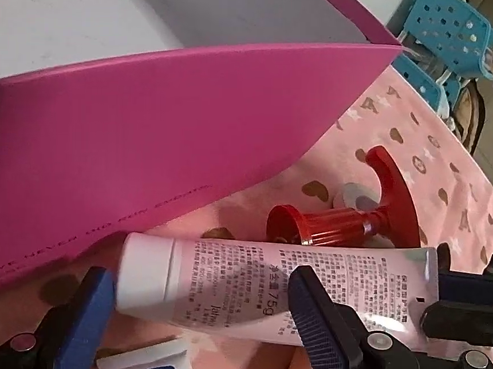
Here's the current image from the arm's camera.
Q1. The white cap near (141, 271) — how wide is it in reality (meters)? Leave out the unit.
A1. 0.018

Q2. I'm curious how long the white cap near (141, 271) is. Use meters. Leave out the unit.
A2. 0.030

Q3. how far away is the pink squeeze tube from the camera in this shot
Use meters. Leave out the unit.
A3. 0.121

